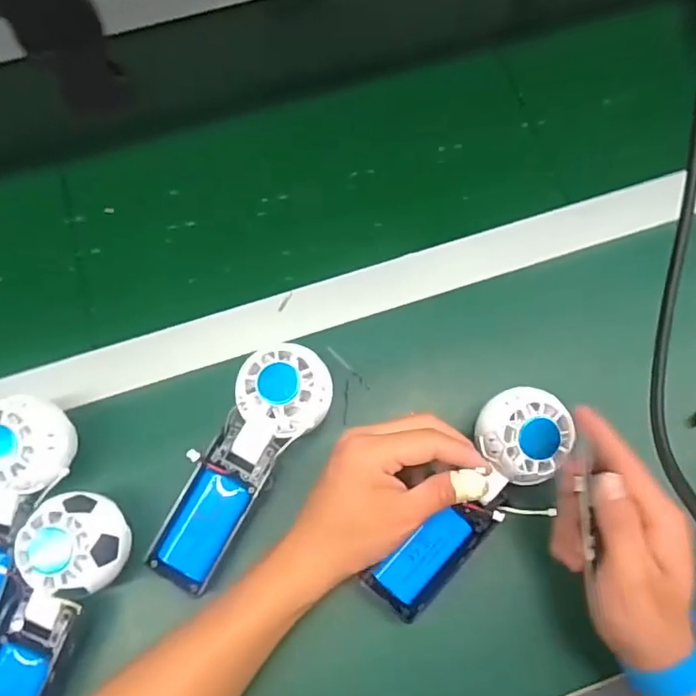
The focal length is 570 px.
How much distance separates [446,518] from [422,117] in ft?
1.110

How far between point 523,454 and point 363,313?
0.548 feet

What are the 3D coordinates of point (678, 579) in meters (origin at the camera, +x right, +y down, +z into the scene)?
(0.181, 0.127, 0.295)

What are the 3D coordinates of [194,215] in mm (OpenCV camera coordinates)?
(-124, -107, 485)

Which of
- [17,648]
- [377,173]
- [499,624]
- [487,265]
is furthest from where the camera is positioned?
[377,173]

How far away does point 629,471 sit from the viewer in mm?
313

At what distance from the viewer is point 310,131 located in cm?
50.5

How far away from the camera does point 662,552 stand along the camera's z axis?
29.9cm

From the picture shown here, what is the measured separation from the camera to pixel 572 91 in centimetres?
52.4

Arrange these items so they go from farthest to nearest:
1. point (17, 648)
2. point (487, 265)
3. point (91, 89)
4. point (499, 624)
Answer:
point (487, 265) > point (499, 624) > point (17, 648) > point (91, 89)

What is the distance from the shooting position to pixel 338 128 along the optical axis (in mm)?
507

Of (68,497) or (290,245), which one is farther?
(290,245)

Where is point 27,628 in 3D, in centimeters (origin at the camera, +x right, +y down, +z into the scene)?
(-19.6, 17.2, 34.7)

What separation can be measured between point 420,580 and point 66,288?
0.357m

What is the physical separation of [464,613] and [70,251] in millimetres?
425

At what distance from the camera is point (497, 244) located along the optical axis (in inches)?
18.34

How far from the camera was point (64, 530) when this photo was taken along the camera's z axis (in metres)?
0.345

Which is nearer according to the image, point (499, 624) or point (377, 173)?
point (499, 624)

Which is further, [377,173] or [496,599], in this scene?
[377,173]

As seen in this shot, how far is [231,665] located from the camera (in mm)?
319

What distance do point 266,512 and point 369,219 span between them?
257 millimetres

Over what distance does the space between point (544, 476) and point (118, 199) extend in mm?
405

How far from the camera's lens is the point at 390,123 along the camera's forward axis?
50.6 centimetres
